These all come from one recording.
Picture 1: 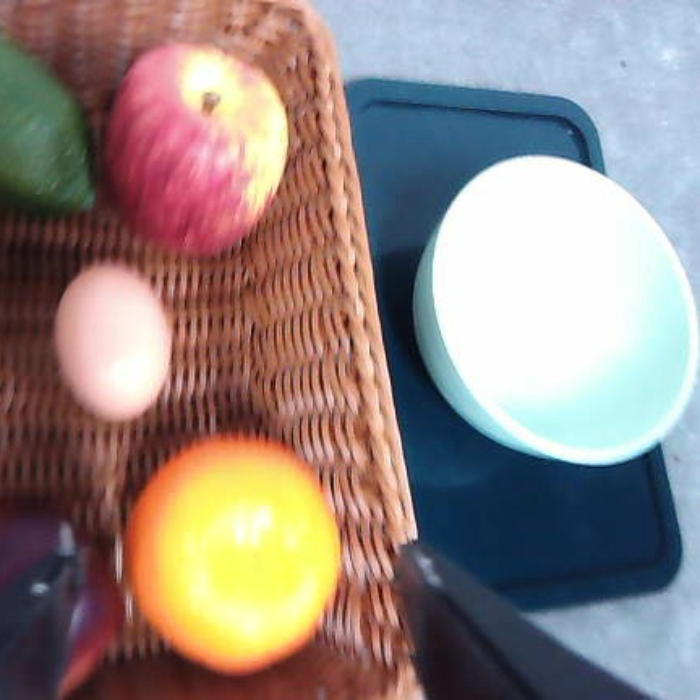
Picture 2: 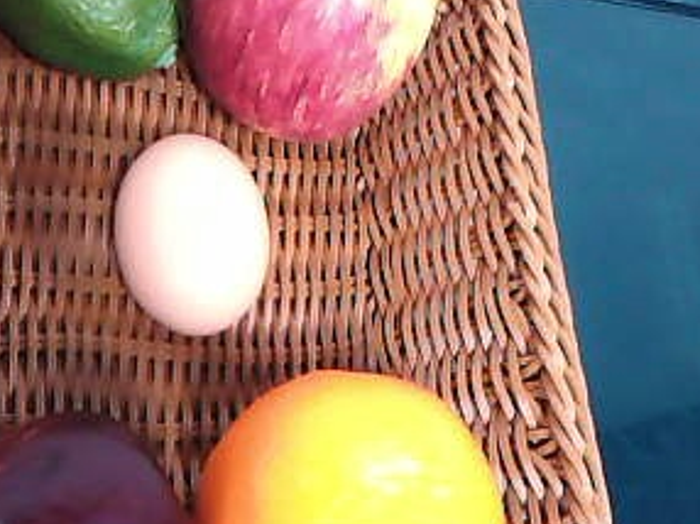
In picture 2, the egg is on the left.
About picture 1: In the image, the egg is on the left.
